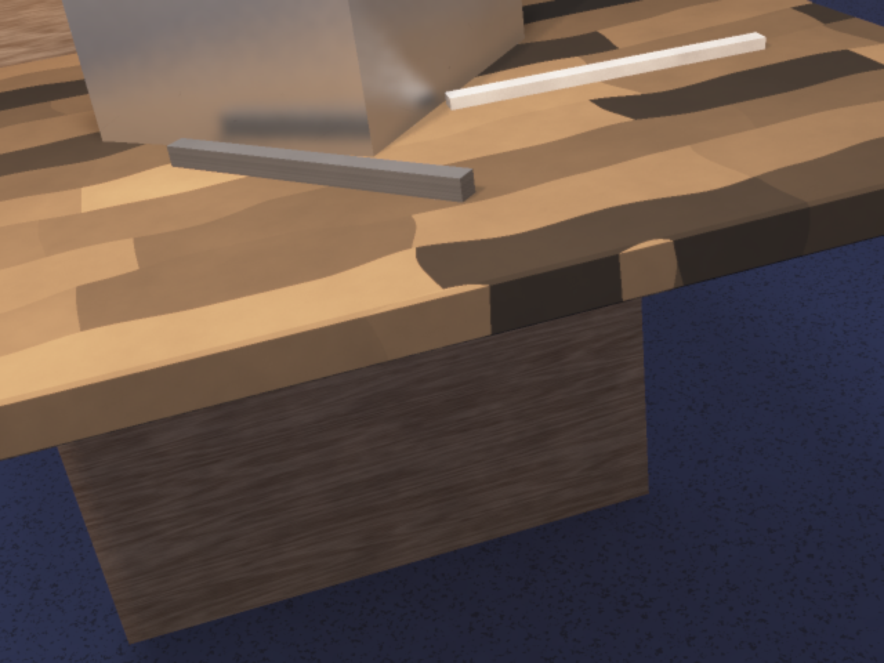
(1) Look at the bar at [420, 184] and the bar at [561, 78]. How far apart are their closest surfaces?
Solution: 118mm.
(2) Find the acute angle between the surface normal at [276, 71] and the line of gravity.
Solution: 90°.
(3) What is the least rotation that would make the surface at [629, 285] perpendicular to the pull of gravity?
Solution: 90°.
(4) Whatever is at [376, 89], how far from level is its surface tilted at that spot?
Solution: 90°.
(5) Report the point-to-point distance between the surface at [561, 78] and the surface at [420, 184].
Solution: 187mm.
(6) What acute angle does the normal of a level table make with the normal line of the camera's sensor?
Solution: 60°.
